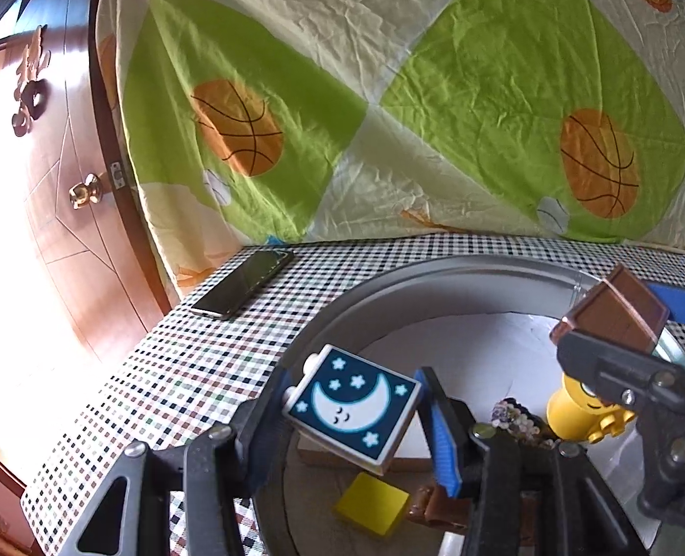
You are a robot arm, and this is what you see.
<question>In terms of distance to the camera, which is greater: the spot at x=421, y=206 or the round metal basin located at x=410, y=276?</question>
<answer>the spot at x=421, y=206</answer>
<question>In this picture, how far from the camera is the spot at x=172, y=177? Answer in inches.</question>
<answer>about 17.4 inches</answer>
<question>Is the gap between the camera and the dark phone located at x=243, y=284 smaller than 30 inches?</question>
<answer>yes</answer>
<question>Which is closer: the checked cloth located at x=203, y=355, the small yellow cube located at x=373, y=504?</question>
<answer>the small yellow cube</answer>
<question>What's the z-distance of the spot at x=474, y=460 from the camera? Answer in inches.</question>
<answer>about 2.6 inches</answer>
<question>The spot at x=129, y=238: less than 10 inches from camera?</question>
<answer>no</answer>
<question>What's the 3D distance the spot at x=165, y=274 to the round metal basin located at x=410, y=276? Answer in inches.</question>
<answer>about 20.6 inches</answer>
<question>Does the camera see the spot at x=198, y=319 from a shorter distance than the spot at x=165, y=274?</question>
<answer>yes</answer>
